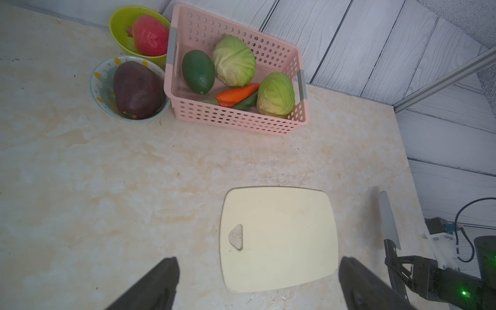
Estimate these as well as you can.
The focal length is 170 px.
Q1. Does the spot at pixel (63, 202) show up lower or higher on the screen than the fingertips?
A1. higher

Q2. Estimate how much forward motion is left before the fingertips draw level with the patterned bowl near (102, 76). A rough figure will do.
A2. 0.26 metres

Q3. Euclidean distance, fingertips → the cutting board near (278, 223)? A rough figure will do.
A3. 0.31 metres

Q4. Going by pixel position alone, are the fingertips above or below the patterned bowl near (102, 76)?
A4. below

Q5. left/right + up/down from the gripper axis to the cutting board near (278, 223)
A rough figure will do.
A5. 0.06 metres to the right, 0.21 metres down

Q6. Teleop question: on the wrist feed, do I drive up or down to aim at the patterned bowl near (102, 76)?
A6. up

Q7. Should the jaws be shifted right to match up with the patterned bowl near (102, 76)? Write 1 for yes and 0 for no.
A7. 0

